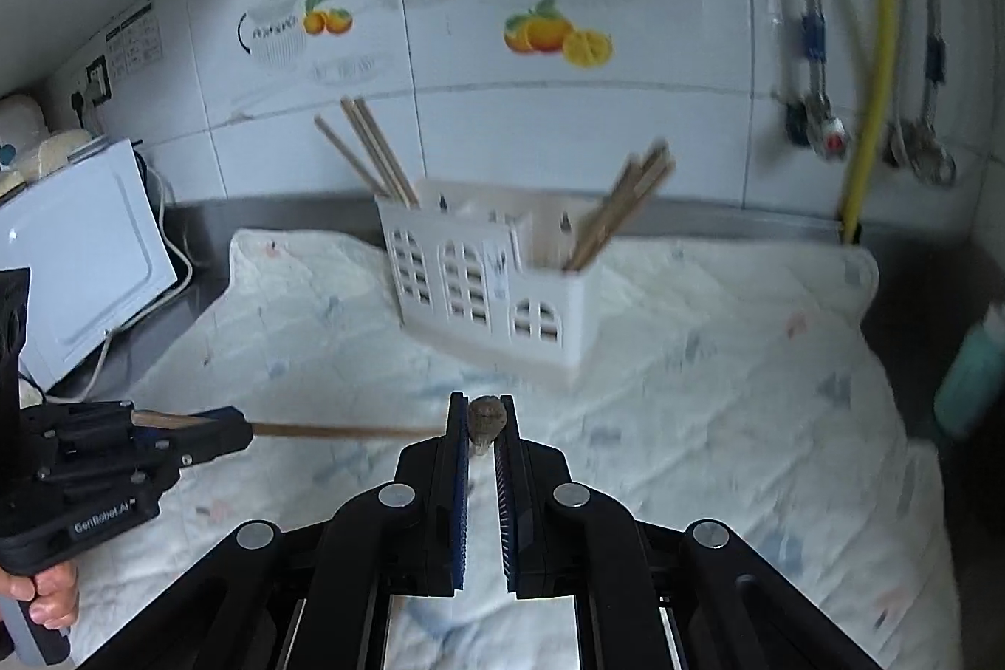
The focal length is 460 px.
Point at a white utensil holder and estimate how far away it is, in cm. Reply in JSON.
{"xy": [482, 286], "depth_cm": 35.8}
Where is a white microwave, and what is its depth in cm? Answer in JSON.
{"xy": [97, 240], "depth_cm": 46.3}
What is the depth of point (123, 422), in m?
0.17
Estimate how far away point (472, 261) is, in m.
0.35
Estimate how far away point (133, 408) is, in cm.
19.1
